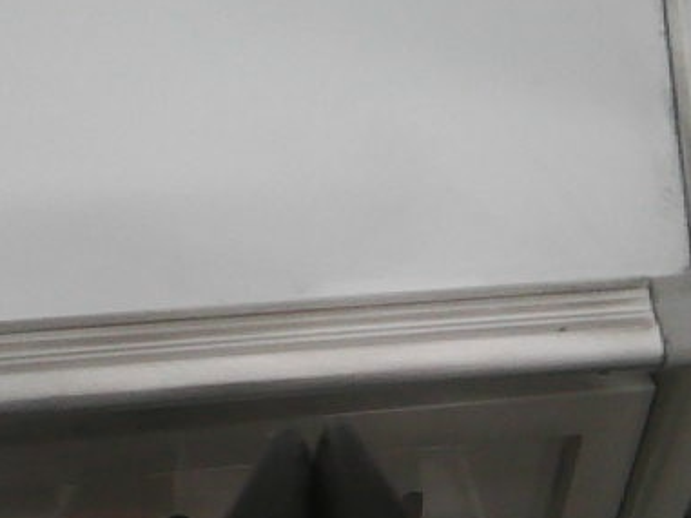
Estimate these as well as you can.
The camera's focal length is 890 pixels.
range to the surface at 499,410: 0.23 meters
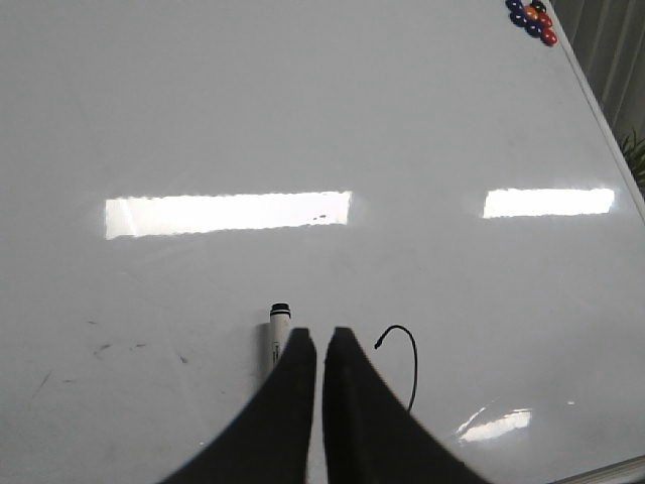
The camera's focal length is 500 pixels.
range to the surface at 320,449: 0.35 meters
